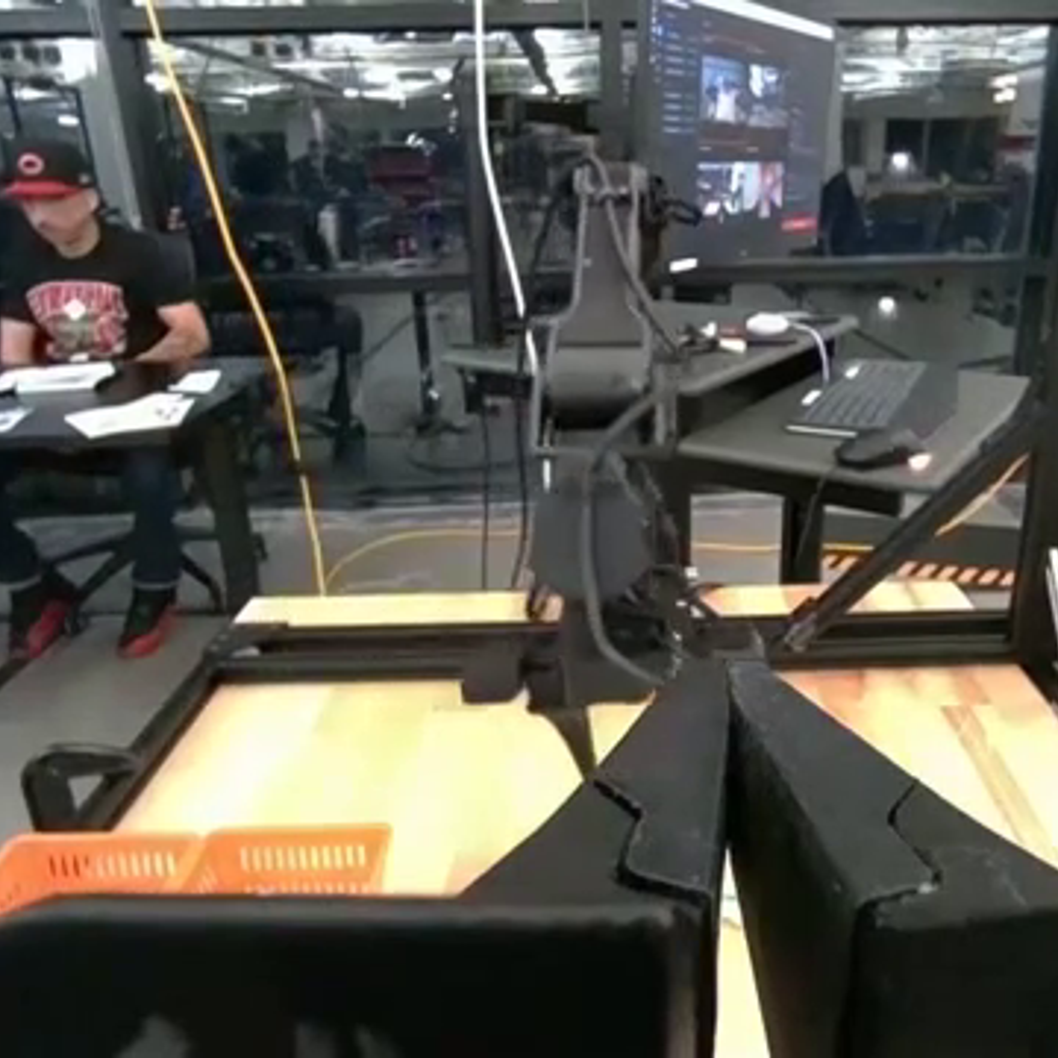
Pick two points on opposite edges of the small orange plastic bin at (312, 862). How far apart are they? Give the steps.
Real span ≈ 11.3 cm
Edge pixels: (195, 861), (383, 861)
Span in pixels = 383 - 195 = 188 px
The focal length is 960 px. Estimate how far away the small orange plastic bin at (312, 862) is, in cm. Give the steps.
Depth = focal length · real span / span in pixels = 960 · 11.3 / 188 = 57.7 cm
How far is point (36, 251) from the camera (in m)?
2.213
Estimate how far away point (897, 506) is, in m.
1.130
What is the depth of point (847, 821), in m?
0.068
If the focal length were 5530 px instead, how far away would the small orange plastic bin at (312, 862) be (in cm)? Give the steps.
Depth = focal length · real span / span in pixels = 5530 · 11.3 / 188 = 332.4 cm
